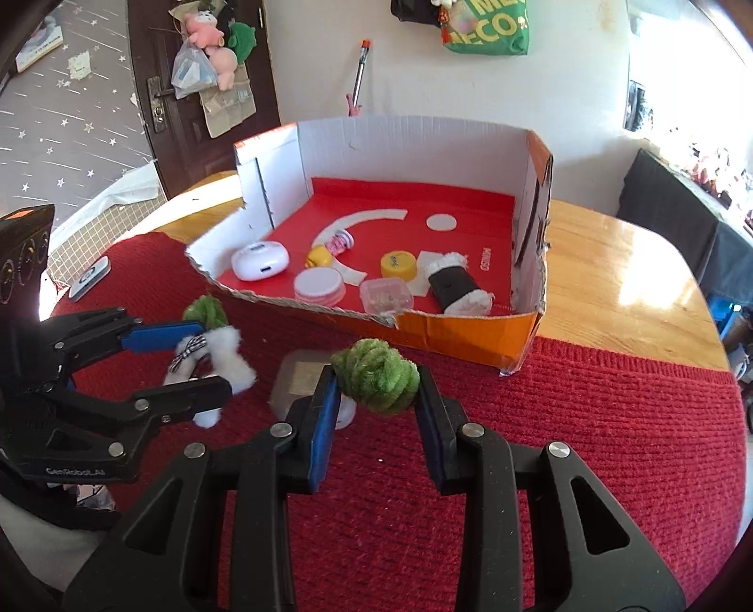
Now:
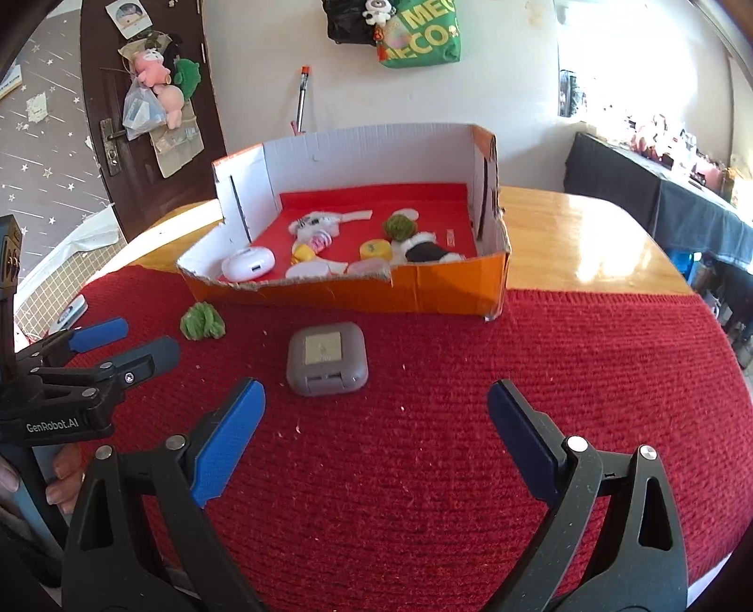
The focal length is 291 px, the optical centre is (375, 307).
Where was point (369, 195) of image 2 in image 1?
[407, 192]
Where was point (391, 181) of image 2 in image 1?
[432, 180]
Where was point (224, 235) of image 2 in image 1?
[243, 221]
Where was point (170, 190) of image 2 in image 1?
[217, 150]
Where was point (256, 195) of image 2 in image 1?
[284, 179]
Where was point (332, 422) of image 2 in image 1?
hidden
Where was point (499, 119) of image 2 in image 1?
[562, 120]
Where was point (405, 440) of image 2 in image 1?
[374, 495]
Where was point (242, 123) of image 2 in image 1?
[297, 89]
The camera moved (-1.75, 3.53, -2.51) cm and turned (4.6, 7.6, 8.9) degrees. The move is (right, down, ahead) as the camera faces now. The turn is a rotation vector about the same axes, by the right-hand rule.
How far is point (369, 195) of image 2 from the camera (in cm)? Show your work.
Same point in image 1: (407, 192)
Lens distortion: too large to triangulate
Depth by eye ≈ 34.9 cm
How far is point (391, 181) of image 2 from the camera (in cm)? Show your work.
Same point in image 1: (432, 180)
Lens distortion: too large to triangulate
Depth by eye ≈ 33.5 cm
